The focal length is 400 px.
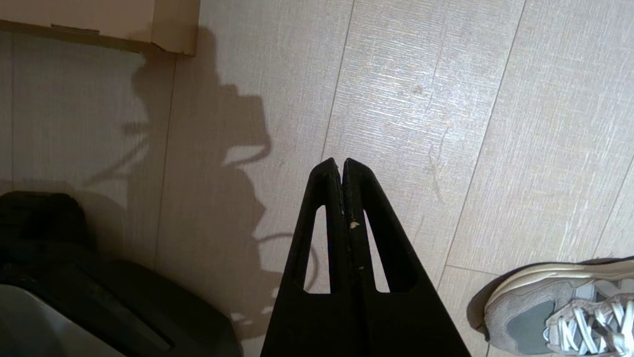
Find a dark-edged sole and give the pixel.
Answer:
[569, 271]

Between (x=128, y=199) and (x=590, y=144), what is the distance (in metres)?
0.59

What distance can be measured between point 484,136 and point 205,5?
1.200ft

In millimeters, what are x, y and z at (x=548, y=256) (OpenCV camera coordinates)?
(312, 106, 537)

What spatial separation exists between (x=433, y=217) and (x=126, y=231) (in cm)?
40.9

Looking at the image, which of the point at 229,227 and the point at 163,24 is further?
the point at 229,227

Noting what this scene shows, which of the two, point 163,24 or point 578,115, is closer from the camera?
point 163,24

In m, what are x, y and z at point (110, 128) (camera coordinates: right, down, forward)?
(-0.258, -0.062, 0.485)

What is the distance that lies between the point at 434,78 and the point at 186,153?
31.6cm

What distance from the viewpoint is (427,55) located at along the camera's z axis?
0.47 meters

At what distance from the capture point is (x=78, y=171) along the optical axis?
499mm

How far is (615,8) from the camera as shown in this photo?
456 mm

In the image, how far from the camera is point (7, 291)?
0.30m

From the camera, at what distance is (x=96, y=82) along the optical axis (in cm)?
46.9

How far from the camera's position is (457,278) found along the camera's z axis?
54.5 cm

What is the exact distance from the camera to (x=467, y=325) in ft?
1.86

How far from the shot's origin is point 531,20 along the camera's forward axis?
45.7cm
